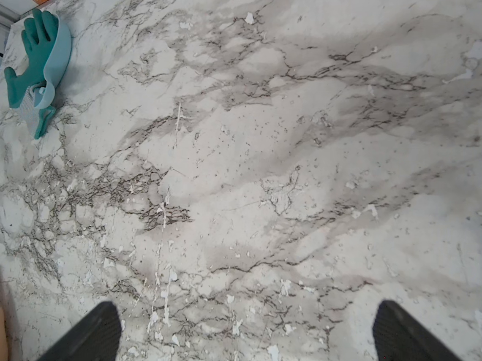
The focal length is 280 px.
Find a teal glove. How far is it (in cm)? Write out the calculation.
Location: (40, 25)
Endpoints: (17, 107), (41, 11)
Apparent size = √((41 − 17)² + (107 − 11)²) = 99 px
Physical size ≈ 15.8 cm
Distance from the camera = focal length × physical size ÷ apparent size = 280 × 15.8 ÷ 99 = 44.7 cm
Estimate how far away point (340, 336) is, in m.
0.18
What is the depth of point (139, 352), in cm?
26.3
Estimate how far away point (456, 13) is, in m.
0.19
